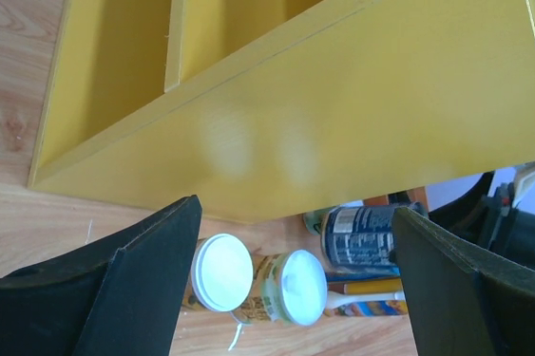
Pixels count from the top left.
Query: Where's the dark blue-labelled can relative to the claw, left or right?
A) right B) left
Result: A
